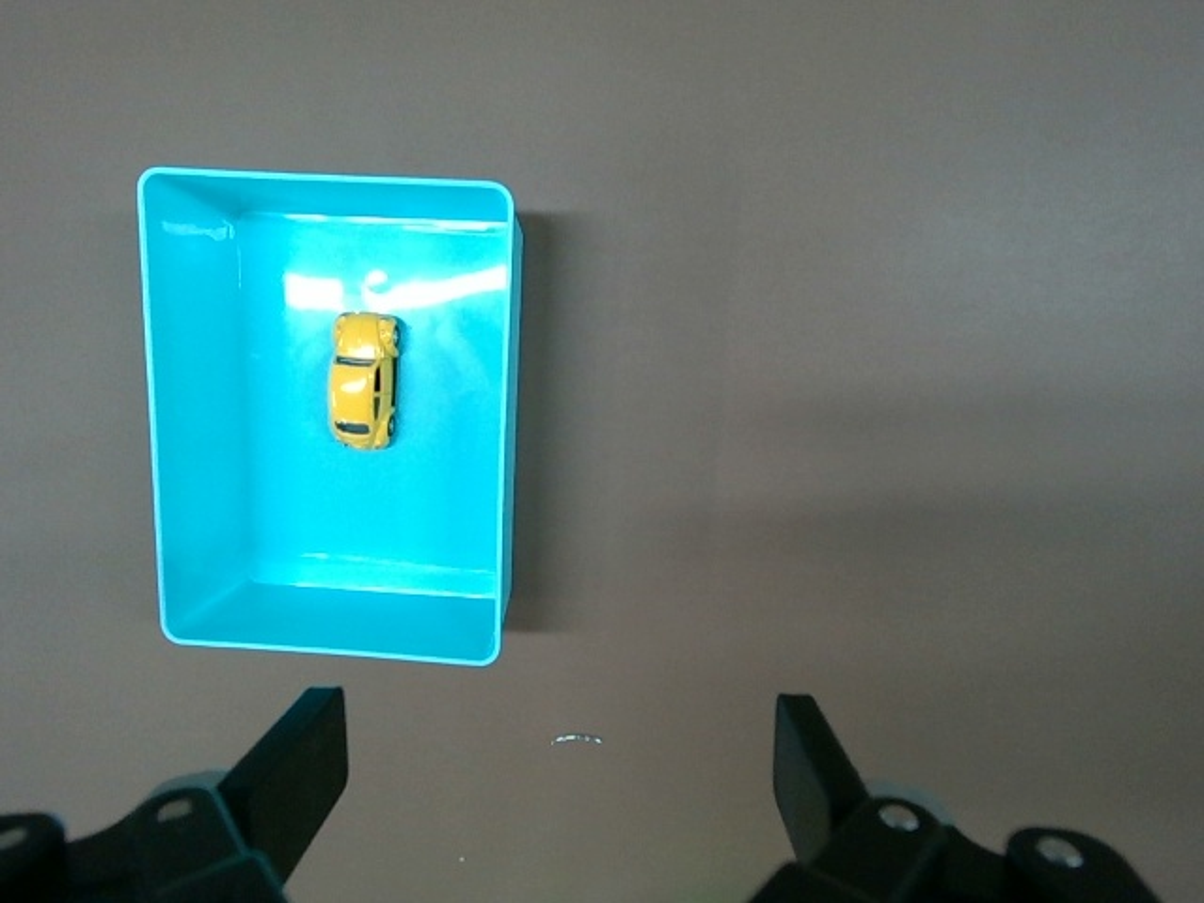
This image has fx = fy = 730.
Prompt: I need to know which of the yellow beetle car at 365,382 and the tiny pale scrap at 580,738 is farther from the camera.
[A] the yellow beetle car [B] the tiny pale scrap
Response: B

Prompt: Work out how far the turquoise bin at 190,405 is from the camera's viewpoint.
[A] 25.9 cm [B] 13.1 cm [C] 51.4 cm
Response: C

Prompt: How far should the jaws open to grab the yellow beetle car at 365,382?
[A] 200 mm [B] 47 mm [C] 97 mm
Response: B

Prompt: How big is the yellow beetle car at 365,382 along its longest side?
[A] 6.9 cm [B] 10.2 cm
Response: B

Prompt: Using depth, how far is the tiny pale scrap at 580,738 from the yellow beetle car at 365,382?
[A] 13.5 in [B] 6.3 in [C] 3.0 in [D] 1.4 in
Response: A

